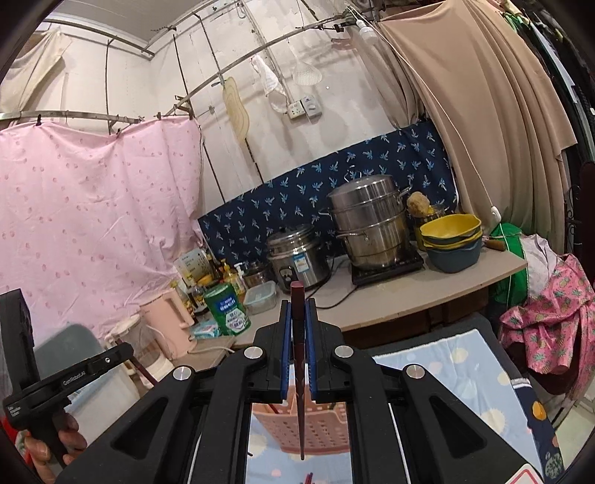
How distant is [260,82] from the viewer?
110.0cm

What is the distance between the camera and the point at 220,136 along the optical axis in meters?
1.246

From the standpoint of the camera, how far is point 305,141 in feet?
3.838

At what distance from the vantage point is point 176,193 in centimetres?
111.3

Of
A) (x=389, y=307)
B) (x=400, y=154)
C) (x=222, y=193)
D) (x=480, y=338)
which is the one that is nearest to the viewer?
(x=480, y=338)

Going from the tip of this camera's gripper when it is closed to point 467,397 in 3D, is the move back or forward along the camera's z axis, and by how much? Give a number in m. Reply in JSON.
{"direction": "forward", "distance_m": 0.140}

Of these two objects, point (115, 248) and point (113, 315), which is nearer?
point (113, 315)

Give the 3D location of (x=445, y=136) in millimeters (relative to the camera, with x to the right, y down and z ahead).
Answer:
(657, -512, 786)

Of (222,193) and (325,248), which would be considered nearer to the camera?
(325,248)

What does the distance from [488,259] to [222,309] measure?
38.28 inches

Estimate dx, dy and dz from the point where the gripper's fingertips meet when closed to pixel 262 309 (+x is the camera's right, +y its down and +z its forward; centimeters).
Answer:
(-15.3, 21.0, 80.6)

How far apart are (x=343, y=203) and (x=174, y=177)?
0.956 meters

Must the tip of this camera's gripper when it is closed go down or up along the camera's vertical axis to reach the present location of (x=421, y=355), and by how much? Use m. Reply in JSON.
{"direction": "down", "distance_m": 0.203}

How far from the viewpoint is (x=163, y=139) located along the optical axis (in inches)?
40.24

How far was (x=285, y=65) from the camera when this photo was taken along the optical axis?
1.039 metres

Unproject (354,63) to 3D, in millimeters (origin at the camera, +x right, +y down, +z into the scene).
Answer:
(317, -1071, 975)

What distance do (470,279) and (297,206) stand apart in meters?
0.868

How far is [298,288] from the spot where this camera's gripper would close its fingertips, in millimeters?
32

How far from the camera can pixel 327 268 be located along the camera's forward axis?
1026 millimetres

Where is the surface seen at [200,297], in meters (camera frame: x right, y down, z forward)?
(-0.481, 0.231, 1.044)

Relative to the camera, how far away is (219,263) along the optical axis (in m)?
1.360

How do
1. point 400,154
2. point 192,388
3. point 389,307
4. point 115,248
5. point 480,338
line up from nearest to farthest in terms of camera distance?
1. point 192,388
2. point 480,338
3. point 389,307
4. point 115,248
5. point 400,154

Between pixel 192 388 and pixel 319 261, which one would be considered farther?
pixel 319 261

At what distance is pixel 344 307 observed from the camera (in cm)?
74.8

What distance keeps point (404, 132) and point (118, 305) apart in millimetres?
1483

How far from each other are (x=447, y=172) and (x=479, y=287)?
0.598 metres

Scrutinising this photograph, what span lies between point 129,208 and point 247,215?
25.50 inches
